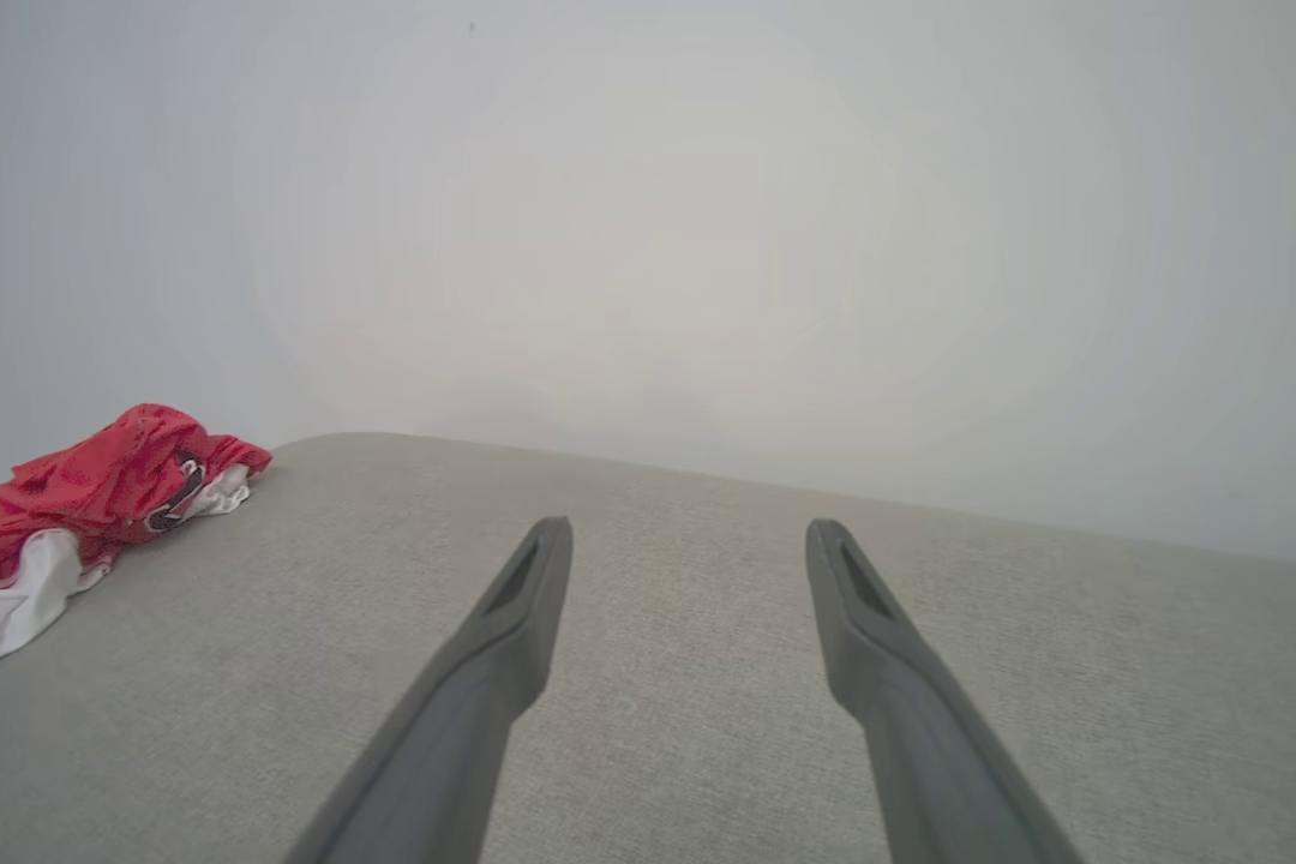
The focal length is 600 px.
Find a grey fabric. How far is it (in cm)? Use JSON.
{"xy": [1206, 688], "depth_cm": 25.4}
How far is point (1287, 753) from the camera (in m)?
0.224
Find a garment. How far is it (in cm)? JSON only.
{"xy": [91, 499], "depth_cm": 37.8}
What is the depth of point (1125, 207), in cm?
40.6
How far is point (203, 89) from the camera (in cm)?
61.4
